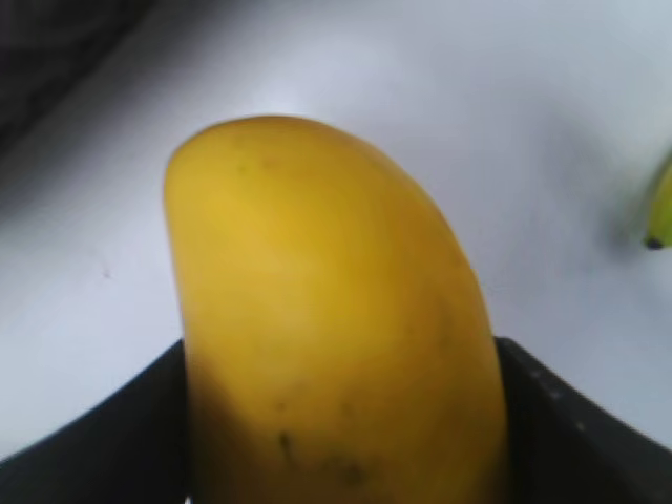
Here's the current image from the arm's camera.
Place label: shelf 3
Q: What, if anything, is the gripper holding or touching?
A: It appears to be holding a rounded yellow-orange object between its dark fingers.
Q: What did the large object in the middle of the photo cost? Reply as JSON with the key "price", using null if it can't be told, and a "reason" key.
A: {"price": null, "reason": "The photo doesn't show what it cost."}
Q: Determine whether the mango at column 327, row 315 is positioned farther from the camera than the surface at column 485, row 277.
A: nope
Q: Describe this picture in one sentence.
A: A blurry close-up shows a smooth yellow-orange object like a mango between dark gripper fingers, above a pale surface with a bit of something green at the right edge.
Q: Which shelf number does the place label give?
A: Shelf 3
